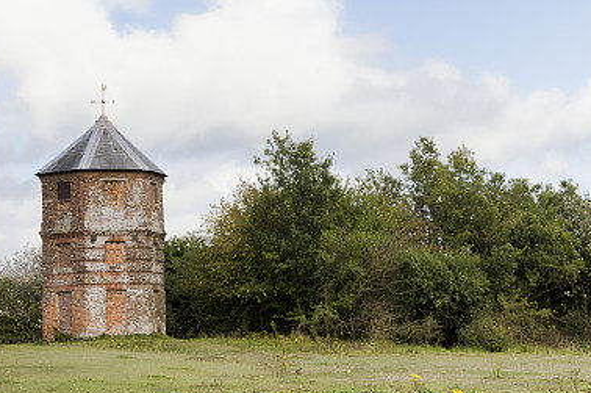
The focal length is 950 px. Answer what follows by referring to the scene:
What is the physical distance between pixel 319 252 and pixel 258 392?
2280cm

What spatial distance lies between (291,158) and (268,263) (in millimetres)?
5251

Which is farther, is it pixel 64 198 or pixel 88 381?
pixel 64 198

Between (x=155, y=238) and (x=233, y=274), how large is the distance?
14.3ft

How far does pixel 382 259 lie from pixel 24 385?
2256cm

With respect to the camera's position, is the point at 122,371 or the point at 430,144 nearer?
the point at 122,371

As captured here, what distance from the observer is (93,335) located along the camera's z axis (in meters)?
46.3

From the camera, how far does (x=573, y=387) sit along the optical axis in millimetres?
21213

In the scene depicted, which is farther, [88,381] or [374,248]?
[374,248]

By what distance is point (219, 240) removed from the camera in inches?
1994

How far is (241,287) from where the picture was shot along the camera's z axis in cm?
4696

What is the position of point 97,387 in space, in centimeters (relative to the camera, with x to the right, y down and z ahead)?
(-465, 449, 2260)

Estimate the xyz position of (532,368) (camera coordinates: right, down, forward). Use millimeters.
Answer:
(6846, 4971, 27210)

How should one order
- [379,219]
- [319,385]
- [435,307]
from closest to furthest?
1. [319,385]
2. [435,307]
3. [379,219]

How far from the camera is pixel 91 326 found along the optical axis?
1834 inches

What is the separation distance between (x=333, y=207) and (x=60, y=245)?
45.0 ft

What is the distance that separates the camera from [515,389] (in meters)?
21.1

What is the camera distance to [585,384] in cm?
2185

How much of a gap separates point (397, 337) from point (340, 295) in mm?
4099

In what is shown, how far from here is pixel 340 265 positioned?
1733 inches

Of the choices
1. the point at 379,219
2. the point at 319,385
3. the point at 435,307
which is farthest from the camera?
the point at 379,219

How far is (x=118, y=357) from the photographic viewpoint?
3174cm

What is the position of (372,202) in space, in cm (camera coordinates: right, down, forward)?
(404, 33, 4921)
